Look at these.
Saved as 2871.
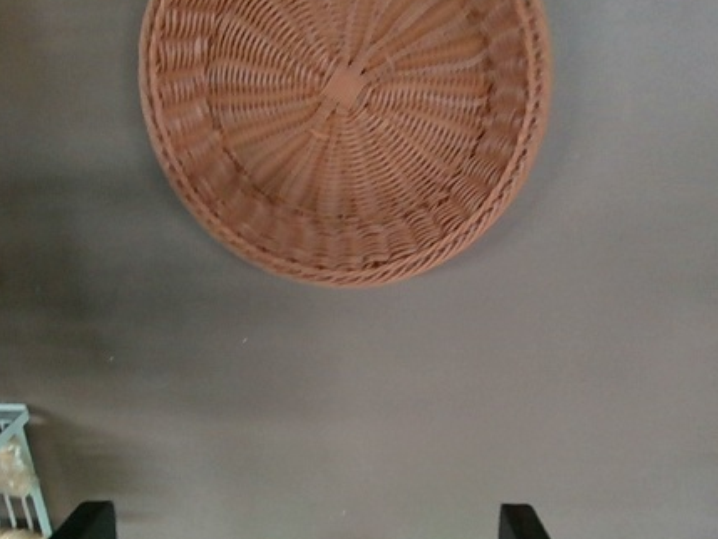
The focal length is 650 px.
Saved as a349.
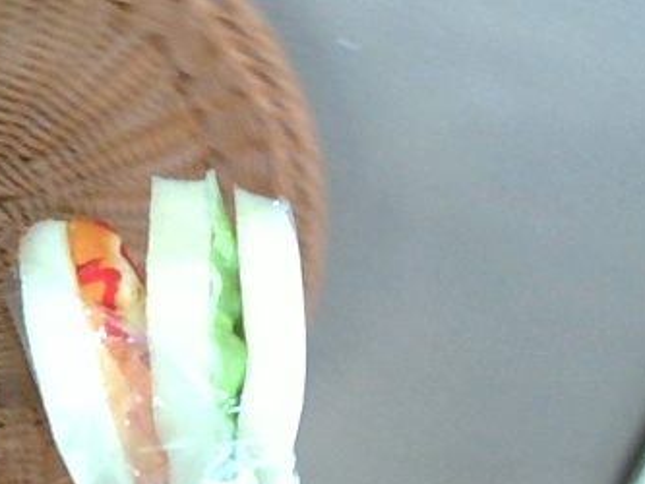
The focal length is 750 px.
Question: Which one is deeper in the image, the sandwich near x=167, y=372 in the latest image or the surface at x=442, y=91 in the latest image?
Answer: the surface at x=442, y=91 in the latest image

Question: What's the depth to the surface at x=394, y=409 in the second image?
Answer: 400 millimetres

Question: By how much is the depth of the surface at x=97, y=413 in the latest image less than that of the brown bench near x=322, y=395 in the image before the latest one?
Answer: 486 millimetres

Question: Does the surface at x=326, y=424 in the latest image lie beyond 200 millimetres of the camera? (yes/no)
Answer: yes

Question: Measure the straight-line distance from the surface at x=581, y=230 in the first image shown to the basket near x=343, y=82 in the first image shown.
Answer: 227 millimetres

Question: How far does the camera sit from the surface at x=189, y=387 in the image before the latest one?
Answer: 625 millimetres

